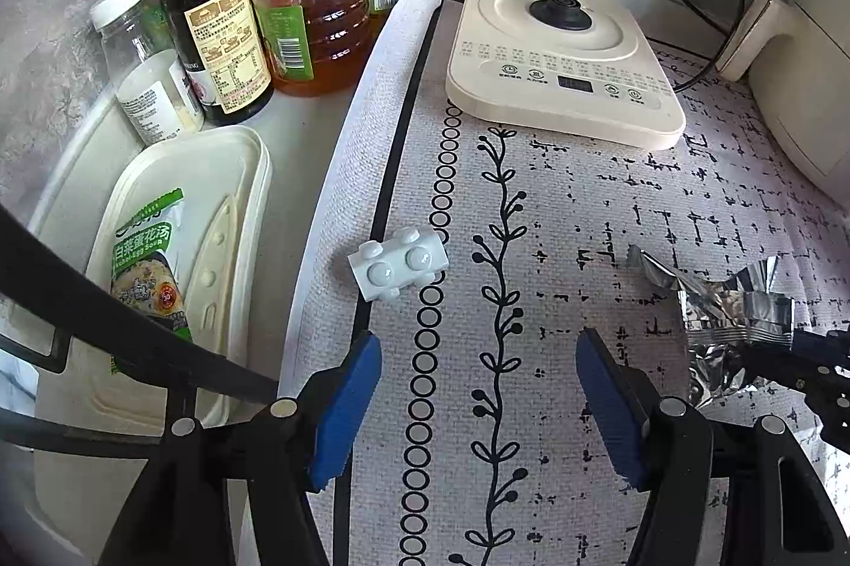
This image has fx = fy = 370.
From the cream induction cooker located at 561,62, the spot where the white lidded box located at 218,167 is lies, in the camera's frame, 0.22 metres left, 0.09 metres down and 0.06 metres back.
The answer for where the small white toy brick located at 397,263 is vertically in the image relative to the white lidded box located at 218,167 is down.
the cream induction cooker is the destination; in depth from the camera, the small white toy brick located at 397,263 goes farther
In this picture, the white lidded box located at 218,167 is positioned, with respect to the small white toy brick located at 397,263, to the left.
